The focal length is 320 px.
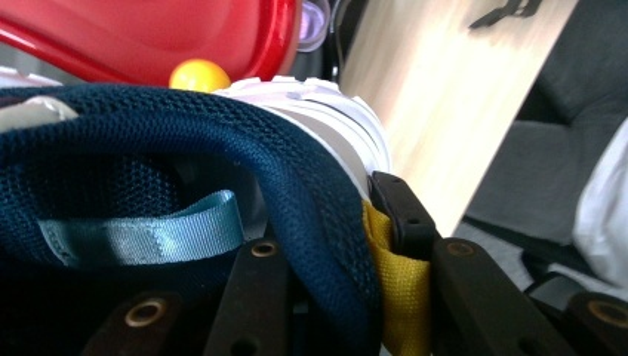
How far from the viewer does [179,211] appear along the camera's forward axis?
3.76 inches

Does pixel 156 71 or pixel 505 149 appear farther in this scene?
pixel 505 149

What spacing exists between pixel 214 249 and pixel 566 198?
59.9 cm

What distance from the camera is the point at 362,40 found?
470mm

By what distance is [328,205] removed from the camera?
0.245 ft

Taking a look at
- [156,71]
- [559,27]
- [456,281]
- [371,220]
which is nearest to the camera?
[456,281]

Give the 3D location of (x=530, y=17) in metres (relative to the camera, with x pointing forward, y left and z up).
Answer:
(0.428, -0.291, 0.216)

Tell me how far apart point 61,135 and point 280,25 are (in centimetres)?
13.7

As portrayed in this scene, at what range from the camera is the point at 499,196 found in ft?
1.826

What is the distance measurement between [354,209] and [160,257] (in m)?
0.061

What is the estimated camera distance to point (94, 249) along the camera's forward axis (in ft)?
0.302

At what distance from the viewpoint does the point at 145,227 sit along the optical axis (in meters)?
0.093

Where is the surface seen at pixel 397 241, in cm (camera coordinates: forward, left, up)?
(7.8, -2.0, -1.5)

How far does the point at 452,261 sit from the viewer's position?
6.8cm

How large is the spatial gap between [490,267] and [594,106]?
63.7 cm

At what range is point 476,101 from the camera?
0.455 m

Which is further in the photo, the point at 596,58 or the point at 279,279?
the point at 596,58

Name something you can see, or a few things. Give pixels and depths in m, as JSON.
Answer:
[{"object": "navy collar", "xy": [311, 200], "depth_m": 0.074}, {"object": "yellow knob", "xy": [200, 76], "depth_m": 0.161}]
